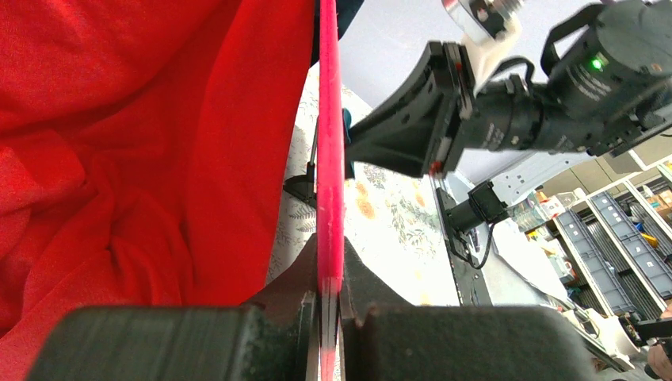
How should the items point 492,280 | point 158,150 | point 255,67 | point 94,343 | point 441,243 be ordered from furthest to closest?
point 492,280, point 441,243, point 158,150, point 255,67, point 94,343

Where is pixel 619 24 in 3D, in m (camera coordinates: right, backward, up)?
(0.169, -0.203, 0.101)

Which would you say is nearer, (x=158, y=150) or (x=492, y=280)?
(x=158, y=150)

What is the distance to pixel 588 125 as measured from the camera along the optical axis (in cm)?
25.6

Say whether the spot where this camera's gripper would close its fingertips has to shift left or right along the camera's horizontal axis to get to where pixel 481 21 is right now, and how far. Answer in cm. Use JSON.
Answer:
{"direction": "right", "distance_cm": 9.1}

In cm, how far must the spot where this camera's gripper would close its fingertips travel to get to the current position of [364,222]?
39.7

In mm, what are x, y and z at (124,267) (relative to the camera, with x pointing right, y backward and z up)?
(-108, -172, -38)

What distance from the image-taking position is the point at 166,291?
18.1 cm

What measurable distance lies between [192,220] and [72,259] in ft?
0.29

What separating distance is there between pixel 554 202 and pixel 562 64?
1.03m

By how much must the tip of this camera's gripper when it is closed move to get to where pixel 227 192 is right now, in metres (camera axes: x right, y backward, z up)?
(-0.073, -0.086, 0.020)

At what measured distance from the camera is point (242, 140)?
22.8cm

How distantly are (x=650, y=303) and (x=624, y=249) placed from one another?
0.54 metres

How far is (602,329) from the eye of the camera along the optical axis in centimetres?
108.8

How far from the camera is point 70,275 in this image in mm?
147

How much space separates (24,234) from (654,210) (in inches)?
189.09

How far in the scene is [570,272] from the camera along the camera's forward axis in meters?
3.69

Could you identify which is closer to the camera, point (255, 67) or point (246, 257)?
point (255, 67)

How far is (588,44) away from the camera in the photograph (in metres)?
0.21

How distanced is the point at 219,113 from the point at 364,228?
1.158ft

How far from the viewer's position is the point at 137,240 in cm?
20.2

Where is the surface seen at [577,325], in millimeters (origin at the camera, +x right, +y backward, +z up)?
(694, -977, -384)

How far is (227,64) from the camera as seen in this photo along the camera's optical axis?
0.21 m

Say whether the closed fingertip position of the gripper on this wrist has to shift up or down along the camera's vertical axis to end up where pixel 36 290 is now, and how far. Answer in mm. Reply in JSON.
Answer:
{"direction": "down", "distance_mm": 21}

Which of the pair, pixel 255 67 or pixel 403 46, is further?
pixel 403 46

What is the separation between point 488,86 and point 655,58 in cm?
9.5

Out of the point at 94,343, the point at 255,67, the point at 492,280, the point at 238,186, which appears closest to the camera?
the point at 94,343
